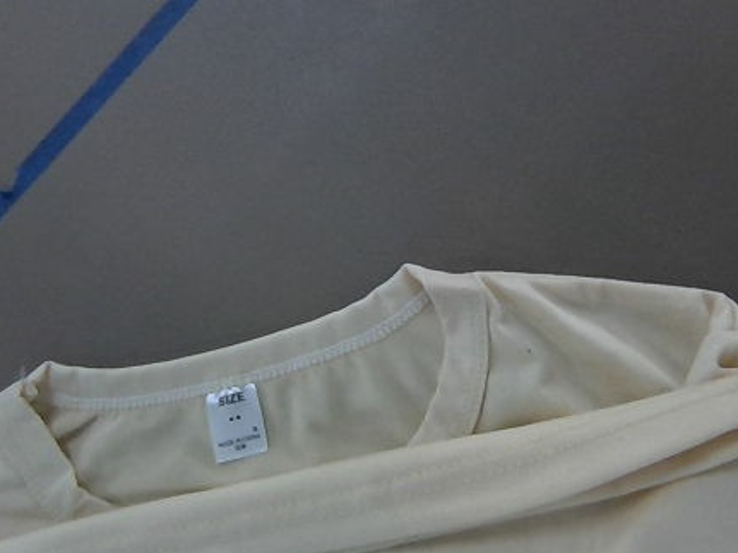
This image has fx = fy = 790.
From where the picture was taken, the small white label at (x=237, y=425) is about 29.6 cm away.
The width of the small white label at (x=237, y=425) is 2.1 cm.
